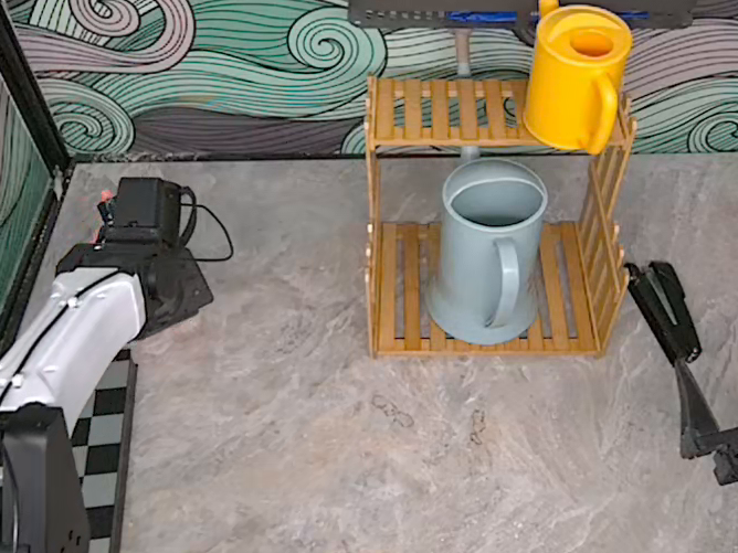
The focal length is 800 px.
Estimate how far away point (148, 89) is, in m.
1.175
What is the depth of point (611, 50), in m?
0.777
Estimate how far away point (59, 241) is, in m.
1.136
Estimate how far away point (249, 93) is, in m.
1.222
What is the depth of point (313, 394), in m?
0.983
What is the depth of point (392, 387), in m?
0.986
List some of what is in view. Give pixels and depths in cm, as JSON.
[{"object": "yellow watering can", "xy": [570, 103], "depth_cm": 79.2}, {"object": "black stapler", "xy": [660, 295], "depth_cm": 105.4}]
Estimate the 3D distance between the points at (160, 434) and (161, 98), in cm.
49.7
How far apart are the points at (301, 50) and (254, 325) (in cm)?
39.4
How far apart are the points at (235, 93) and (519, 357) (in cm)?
58.0
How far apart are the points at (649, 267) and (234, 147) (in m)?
0.643
